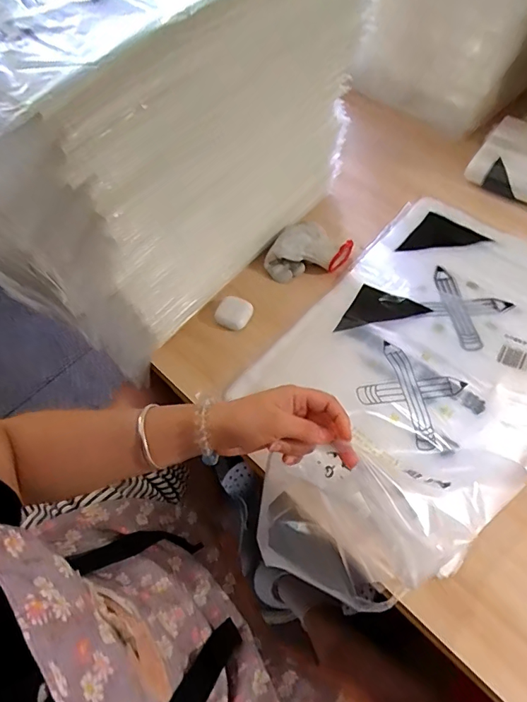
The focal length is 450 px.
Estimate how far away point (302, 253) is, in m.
0.676
